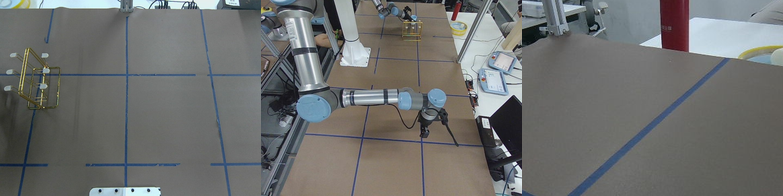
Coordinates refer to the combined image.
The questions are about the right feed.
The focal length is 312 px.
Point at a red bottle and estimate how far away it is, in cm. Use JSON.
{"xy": [675, 9], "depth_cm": 65.3}
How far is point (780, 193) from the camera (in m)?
0.268
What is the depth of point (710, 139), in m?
0.342
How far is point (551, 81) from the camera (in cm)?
49.2
